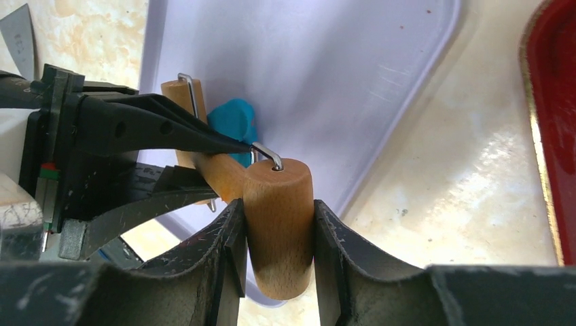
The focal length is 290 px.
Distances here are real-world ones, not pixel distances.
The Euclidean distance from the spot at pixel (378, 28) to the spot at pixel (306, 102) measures 2.6 in.
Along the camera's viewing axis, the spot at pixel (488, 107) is 6.5 in out.
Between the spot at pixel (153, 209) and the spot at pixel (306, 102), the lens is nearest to the spot at pixel (153, 209).
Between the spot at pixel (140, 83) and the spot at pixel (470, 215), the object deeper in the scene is the spot at pixel (140, 83).
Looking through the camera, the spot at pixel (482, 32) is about 6.1 in away.
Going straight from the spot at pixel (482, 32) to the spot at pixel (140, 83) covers 11.1 in.
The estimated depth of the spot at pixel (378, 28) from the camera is 7.0 in.
